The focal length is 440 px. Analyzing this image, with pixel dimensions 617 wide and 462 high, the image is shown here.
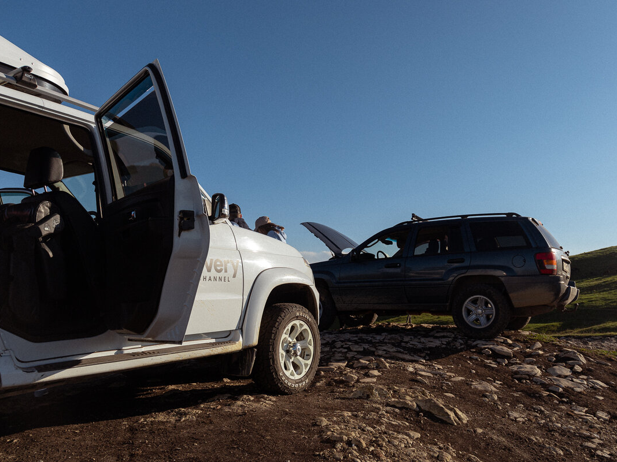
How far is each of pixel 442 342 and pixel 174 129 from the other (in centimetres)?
546

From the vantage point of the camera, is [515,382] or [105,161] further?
[515,382]

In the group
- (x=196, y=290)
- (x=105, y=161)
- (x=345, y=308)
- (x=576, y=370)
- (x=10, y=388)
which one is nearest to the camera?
(x=10, y=388)

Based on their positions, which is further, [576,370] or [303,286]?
[576,370]

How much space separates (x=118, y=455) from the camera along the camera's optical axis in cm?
262

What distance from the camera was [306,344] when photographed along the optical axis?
423cm

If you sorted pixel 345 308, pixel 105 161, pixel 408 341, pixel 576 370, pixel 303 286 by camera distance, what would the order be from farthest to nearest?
pixel 345 308
pixel 408 341
pixel 576 370
pixel 303 286
pixel 105 161

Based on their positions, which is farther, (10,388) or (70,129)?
(70,129)

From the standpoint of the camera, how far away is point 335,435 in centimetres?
288

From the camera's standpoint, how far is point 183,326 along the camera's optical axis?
2.98 metres

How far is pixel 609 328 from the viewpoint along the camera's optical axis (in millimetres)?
11811

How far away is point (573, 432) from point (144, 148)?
4.20m

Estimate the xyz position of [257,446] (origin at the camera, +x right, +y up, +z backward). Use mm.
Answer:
(-322, -1360, -2768)

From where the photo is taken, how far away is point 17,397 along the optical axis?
13.6ft

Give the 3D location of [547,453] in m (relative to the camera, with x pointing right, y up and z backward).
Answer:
(1.77, -1.64, -3.26)

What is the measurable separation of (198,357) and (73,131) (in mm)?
2234

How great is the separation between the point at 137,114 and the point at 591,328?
13303 mm

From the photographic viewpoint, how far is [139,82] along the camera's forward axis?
10.7 feet

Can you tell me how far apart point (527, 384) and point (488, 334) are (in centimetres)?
187

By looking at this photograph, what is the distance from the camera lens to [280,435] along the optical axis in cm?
295

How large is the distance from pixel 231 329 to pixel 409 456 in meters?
1.61

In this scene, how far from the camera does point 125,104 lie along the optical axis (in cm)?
339

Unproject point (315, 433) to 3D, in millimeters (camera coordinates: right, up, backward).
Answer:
(47, -1379, -2989)
